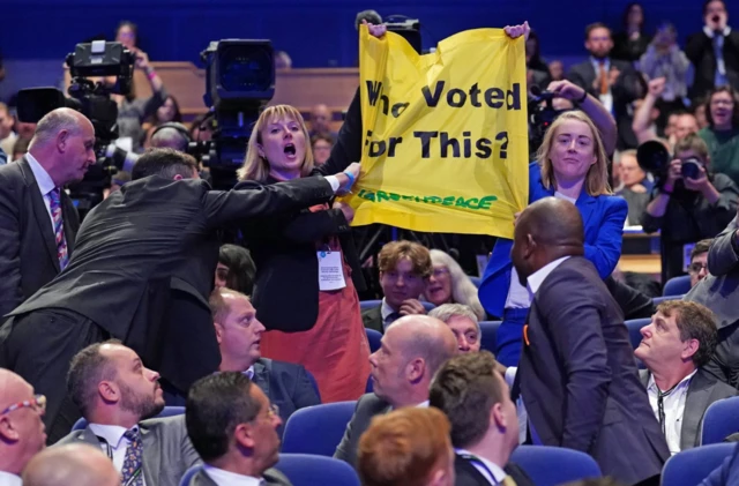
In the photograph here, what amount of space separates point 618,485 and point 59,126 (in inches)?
230

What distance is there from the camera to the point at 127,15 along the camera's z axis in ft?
77.2

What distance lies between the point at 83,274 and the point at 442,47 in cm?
219

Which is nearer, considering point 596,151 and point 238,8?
point 596,151

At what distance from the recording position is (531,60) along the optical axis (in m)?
20.5

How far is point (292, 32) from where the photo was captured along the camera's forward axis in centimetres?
2367

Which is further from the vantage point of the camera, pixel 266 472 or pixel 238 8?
pixel 238 8

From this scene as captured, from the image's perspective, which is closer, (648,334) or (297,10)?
(648,334)

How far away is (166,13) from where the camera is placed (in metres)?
23.5

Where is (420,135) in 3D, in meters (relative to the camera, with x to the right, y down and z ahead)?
(0.21, -0.44, 10.43)

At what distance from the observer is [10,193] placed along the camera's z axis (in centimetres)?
977

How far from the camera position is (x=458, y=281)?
12584 millimetres

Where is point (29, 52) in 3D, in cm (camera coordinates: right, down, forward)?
(-315, -176, 2351)

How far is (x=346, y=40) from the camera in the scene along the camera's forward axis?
2364cm

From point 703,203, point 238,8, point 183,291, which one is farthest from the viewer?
point 238,8

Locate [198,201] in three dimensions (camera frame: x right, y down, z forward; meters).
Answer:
(-0.61, -0.15, 9.09)

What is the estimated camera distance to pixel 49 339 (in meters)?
8.79

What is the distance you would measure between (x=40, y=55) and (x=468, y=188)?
13711 mm

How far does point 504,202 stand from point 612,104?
1125cm

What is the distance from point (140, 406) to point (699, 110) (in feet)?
41.8

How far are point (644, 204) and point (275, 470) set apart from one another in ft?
35.3

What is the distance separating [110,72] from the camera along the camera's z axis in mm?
12621

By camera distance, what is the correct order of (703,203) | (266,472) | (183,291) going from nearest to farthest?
(266,472)
(183,291)
(703,203)
